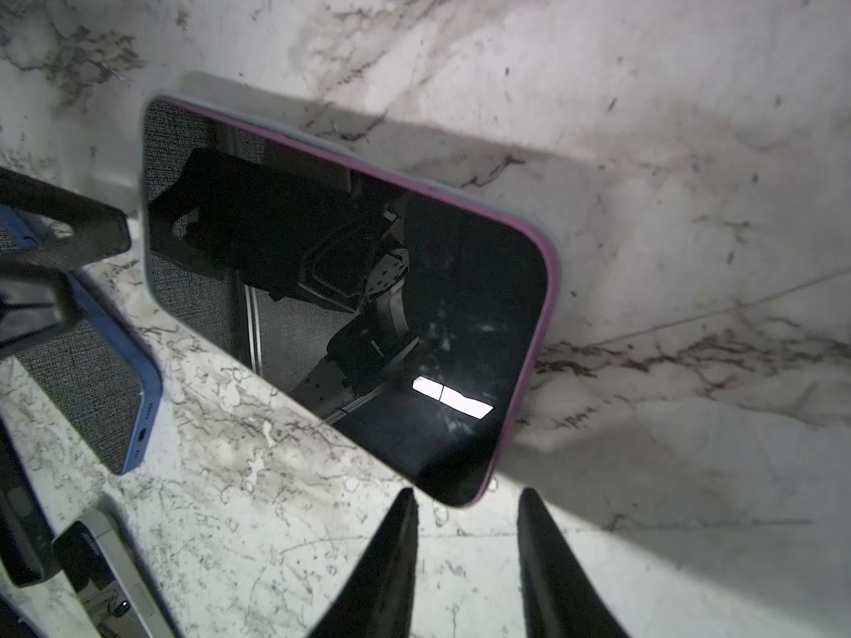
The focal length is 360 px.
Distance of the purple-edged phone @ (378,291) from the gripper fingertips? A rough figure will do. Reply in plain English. The purple-edged phone @ (378,291) sits 6 centimetres from the gripper's fingertips.
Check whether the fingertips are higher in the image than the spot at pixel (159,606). Yes.
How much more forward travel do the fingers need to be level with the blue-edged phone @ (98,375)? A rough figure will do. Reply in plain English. Only counting the approach direction, the blue-edged phone @ (98,375) is forward of the fingertip plane by 8 centimetres.
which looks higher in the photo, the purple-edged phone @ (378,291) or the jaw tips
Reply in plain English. The purple-edged phone @ (378,291) is higher in the photo.
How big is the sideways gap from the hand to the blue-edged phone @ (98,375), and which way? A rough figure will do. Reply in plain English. The TCP must translate sideways to align with the blue-edged phone @ (98,375), by 17 centimetres to the left.
